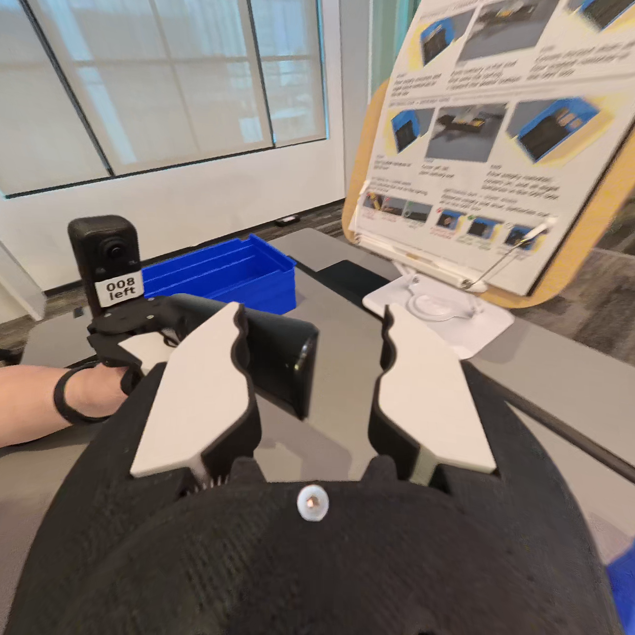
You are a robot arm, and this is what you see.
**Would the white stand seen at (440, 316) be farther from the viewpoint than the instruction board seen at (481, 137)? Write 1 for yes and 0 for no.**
1

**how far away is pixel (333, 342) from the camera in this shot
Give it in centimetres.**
46.1 cm

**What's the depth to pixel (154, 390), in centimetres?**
7.9 cm

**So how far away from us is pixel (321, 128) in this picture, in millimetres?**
3080 mm

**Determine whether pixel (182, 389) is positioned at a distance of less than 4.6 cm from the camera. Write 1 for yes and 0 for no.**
0

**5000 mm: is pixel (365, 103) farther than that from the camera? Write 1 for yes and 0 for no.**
0

